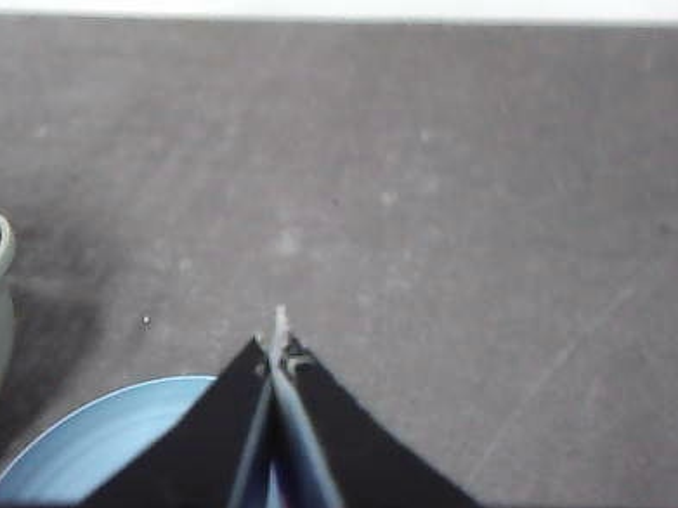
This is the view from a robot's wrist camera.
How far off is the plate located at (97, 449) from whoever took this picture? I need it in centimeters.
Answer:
43.3 cm
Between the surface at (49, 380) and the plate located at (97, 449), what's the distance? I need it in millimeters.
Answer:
76 mm
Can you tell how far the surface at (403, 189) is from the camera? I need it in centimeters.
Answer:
59.7 cm
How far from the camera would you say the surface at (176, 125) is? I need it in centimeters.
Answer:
68.2 cm
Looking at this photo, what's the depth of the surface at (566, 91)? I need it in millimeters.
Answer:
676 mm
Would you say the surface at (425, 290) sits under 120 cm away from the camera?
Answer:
Yes
